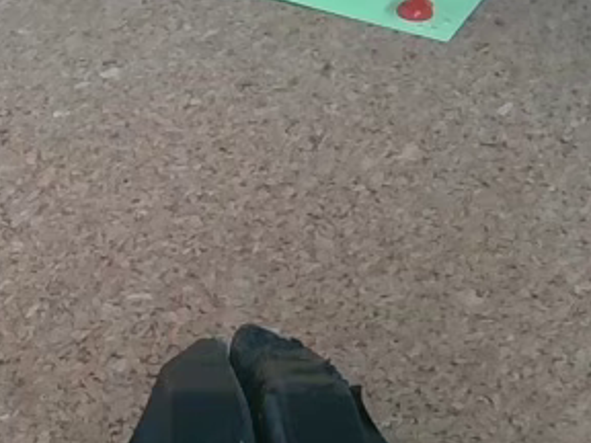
How far does point <87, 310> lie from the point of view of this shot, in millimeters? Answer: 116 mm
For this image, is point <520, 58> less than 100 mm away from the camera? Answer: no
Does point <337, 435> lie farther from the camera than point <304, 245>? Answer: no
What's the depth of point <493, 115> in this frame, in millimeters? Answer: 163 mm
Find the depth of point <130, 185>. [millimeters] Answer: 138 mm
What's the camera's distance to point <152, 366>, in millimeters? Answer: 110 mm
